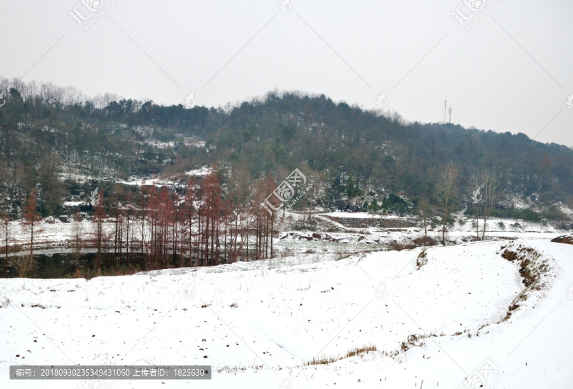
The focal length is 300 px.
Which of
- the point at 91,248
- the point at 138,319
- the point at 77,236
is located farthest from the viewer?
the point at 91,248

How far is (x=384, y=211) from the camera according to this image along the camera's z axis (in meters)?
54.0

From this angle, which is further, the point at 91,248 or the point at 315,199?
the point at 315,199

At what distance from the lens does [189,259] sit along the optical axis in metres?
30.8

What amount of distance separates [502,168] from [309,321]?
87.3m

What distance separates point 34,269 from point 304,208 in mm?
33288

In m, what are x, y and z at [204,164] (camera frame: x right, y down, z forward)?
(-19.96, -7.17, 72.69)

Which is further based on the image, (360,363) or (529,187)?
(529,187)

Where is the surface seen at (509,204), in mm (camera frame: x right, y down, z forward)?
(49337, 2188, 66562)

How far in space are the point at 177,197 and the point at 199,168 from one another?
3626 centimetres

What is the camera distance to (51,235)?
35.2 meters

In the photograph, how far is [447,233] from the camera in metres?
40.8

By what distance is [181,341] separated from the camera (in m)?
8.22

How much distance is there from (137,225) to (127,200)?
534 cm

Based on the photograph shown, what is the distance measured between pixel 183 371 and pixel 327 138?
252 feet

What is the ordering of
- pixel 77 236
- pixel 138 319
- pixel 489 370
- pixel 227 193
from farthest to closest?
pixel 227 193, pixel 77 236, pixel 138 319, pixel 489 370

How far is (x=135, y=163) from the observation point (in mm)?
73062

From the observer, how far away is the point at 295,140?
7550cm

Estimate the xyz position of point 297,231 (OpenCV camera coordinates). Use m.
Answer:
(1.47, 5.21, 42.03)

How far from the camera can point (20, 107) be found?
2672 inches

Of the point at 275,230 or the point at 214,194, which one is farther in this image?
the point at 275,230

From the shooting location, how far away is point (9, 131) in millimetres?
59594

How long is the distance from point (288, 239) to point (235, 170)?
61.4ft
